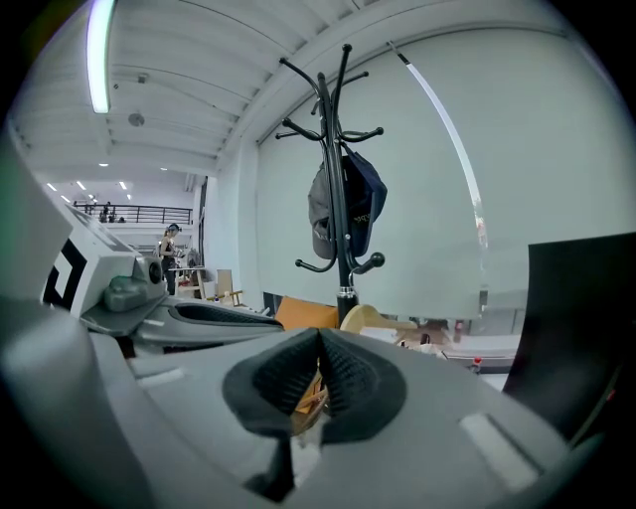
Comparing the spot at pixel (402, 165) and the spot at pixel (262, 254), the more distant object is the spot at pixel (262, 254).
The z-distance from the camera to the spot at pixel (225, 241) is 174.1 cm.
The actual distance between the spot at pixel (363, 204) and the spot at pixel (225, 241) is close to 191.8 cm.
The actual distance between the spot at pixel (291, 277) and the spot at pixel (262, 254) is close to 50.1 cm.
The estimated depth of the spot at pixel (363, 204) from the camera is 35.0 cm.
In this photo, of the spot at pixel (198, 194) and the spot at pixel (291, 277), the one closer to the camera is the spot at pixel (291, 277).
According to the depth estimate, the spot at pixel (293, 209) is 115.8 cm from the camera.
